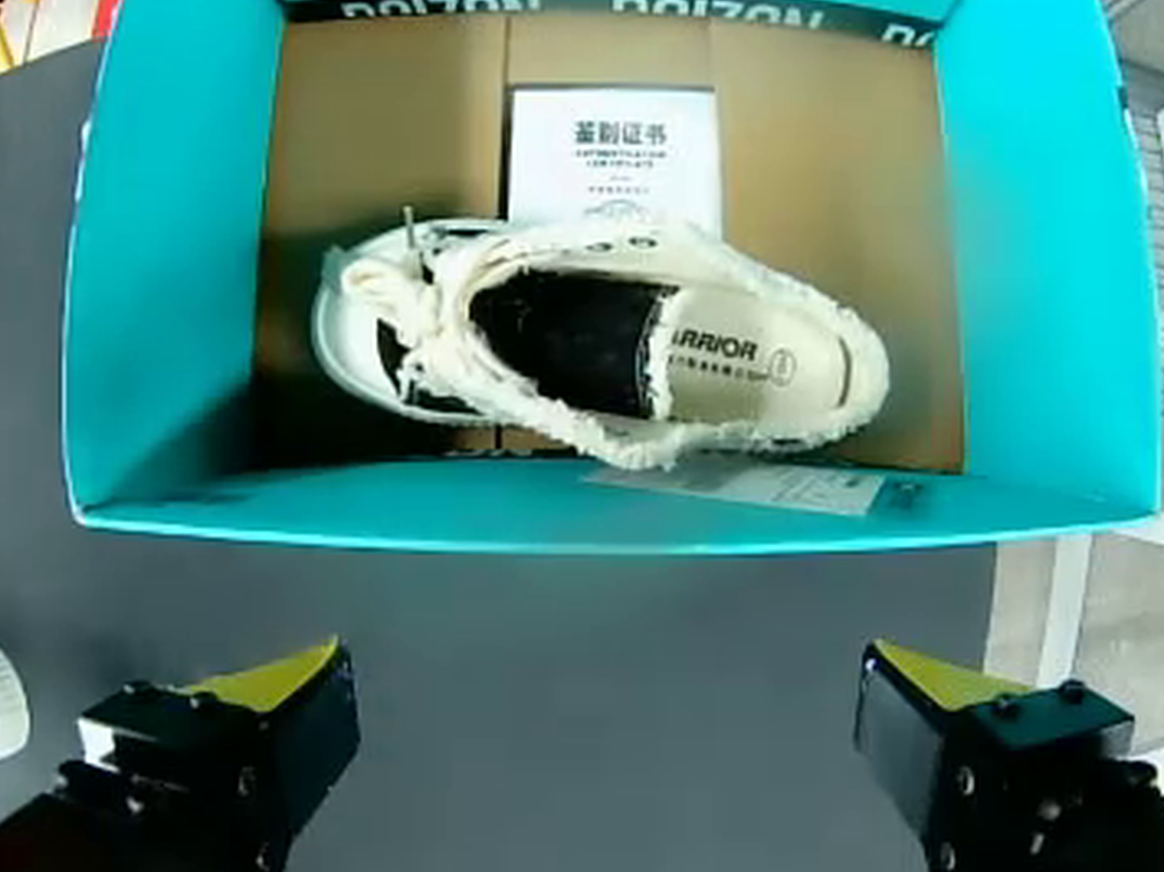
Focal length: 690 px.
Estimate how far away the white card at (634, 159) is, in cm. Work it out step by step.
True span ~ 11.1 cm
Edges: (510, 157), (720, 162)
Apparent span = sqrt((720 - 510)**2 + (162 - 157)**2) = 210 px
Distance = focal length * true span / apparent span = 690 * 11.1 / 210 = 36.5 cm
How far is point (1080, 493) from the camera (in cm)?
24.1
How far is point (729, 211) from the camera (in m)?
0.343
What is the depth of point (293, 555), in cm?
34.7
